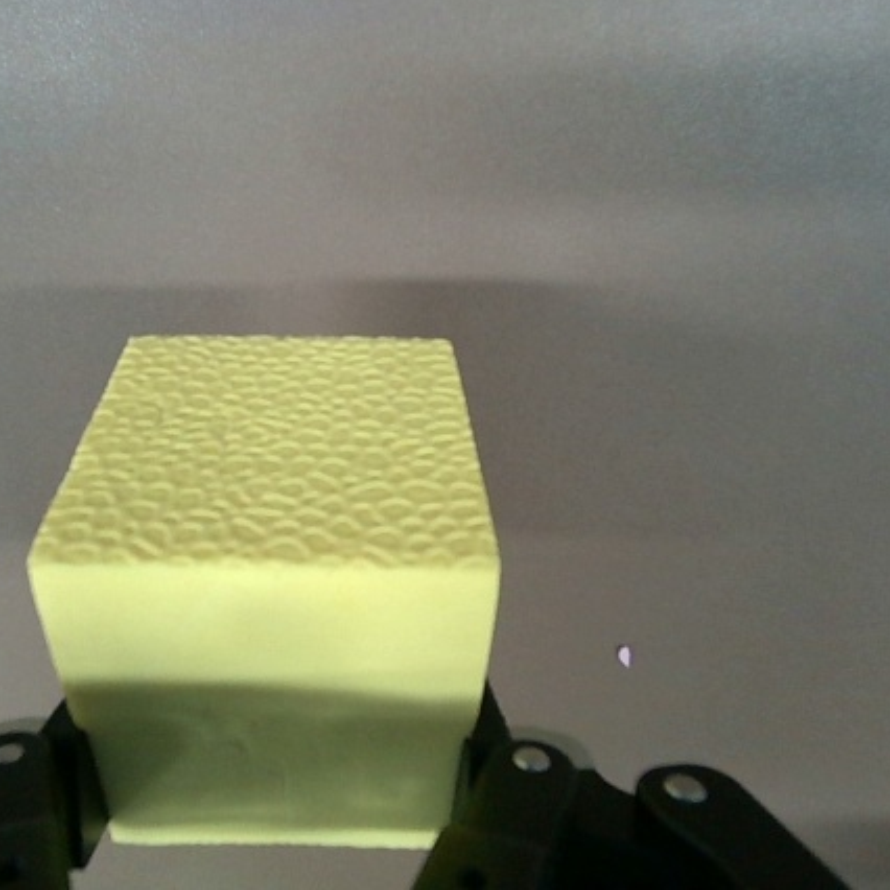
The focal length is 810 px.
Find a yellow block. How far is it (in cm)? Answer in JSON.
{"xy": [262, 565], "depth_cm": 10.1}
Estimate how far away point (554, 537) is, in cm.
25.2
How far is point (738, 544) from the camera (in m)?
0.250
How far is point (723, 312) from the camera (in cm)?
22.4
